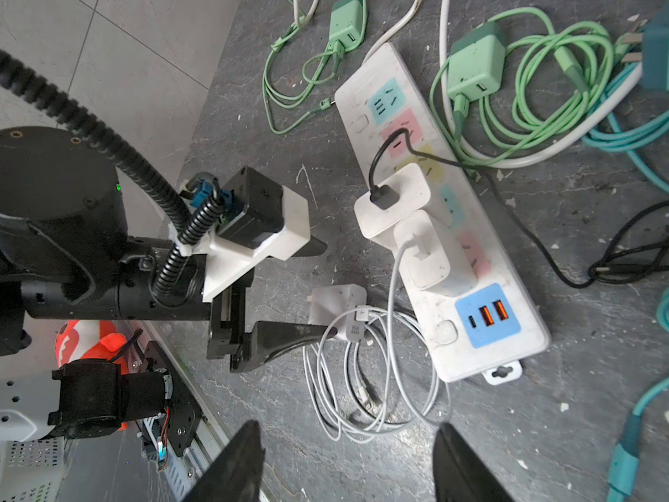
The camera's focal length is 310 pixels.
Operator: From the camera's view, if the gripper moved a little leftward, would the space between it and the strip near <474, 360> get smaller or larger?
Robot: Larger
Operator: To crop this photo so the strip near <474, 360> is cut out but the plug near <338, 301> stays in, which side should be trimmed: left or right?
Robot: Right
